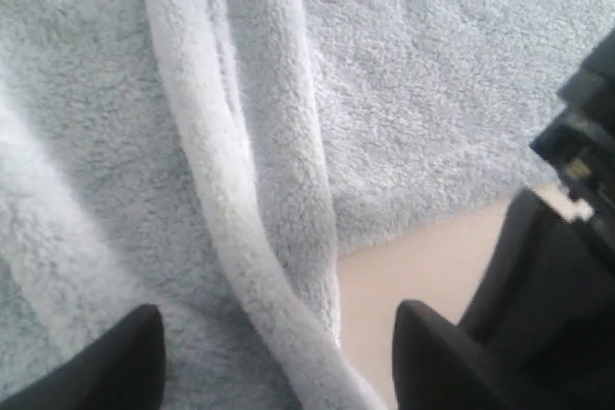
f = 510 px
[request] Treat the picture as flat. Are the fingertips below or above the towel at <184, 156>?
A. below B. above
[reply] A. below
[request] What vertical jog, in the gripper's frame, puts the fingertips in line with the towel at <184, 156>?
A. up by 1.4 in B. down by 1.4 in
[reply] A. up by 1.4 in
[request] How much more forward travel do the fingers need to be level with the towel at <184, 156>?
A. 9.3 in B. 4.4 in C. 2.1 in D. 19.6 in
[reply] C. 2.1 in
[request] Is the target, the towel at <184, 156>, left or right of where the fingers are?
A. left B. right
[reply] A. left
